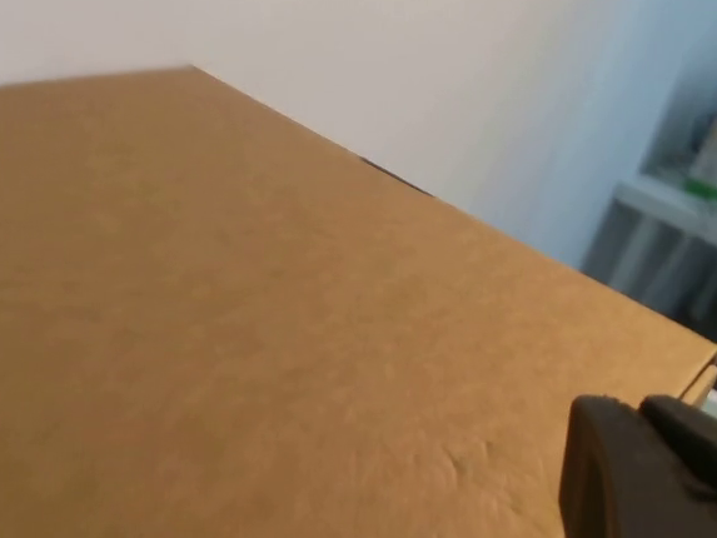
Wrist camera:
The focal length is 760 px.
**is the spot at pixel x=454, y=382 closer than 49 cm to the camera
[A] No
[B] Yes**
B

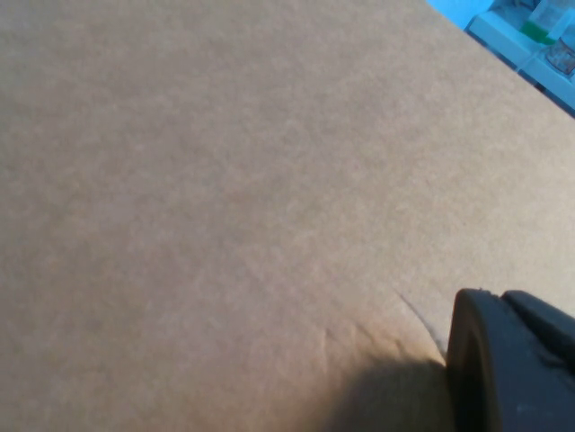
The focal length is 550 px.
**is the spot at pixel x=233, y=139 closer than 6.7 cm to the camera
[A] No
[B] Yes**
A

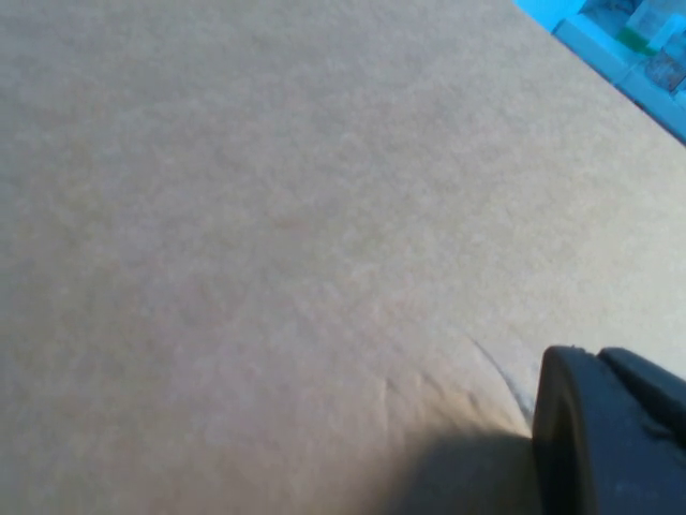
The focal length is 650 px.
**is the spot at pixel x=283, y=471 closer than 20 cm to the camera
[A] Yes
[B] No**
A

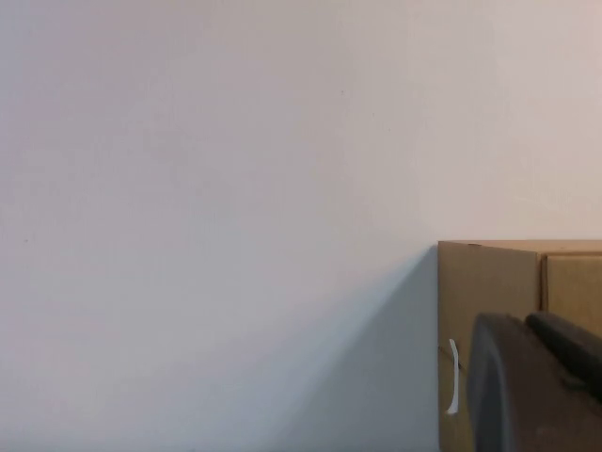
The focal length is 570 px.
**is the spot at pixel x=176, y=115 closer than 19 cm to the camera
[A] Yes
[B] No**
B

